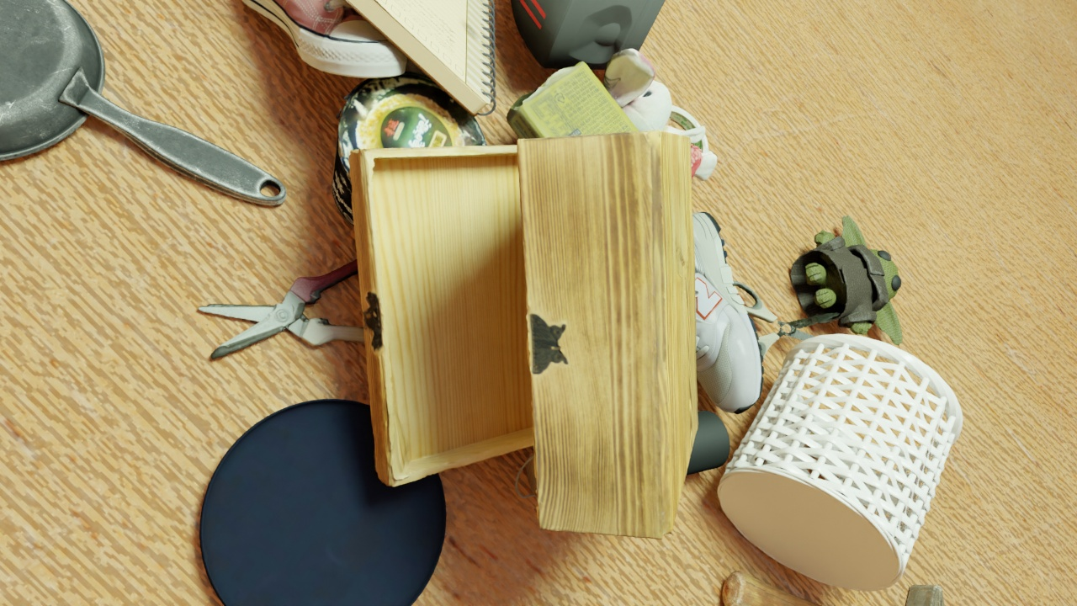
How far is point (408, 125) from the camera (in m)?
0.664
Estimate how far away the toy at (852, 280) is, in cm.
97.4
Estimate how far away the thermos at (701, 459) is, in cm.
75.9
